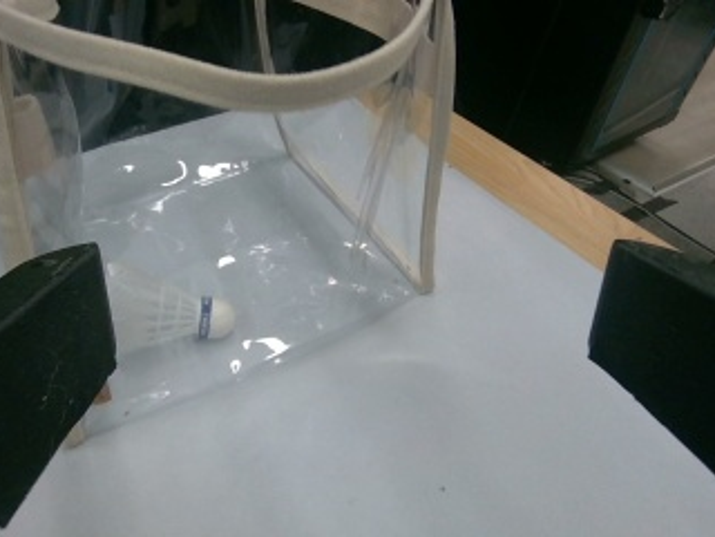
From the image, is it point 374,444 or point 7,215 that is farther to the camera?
point 374,444

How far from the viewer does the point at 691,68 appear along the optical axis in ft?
5.546

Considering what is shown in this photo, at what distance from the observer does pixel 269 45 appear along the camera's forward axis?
37.8 centimetres

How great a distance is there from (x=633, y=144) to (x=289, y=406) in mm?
1940

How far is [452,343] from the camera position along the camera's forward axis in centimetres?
31.9

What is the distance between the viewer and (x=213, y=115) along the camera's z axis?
50.8cm

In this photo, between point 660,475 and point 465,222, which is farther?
point 465,222

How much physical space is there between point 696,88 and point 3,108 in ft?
8.699

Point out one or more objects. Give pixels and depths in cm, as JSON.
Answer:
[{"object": "shuttlecock", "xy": [168, 318], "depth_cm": 29.5}]

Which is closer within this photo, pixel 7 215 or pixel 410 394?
pixel 7 215

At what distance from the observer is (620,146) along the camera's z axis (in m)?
1.744

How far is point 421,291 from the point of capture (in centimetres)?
34.6

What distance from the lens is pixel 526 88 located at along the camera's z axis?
141.9cm

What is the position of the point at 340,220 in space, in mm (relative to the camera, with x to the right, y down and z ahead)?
(-14, -39, 397)

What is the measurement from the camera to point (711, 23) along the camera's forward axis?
63.13 inches

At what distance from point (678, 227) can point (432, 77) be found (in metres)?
1.564

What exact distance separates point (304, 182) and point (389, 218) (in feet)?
0.334

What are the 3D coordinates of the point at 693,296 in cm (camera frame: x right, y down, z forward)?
(4.9, 0.4, 7.6)
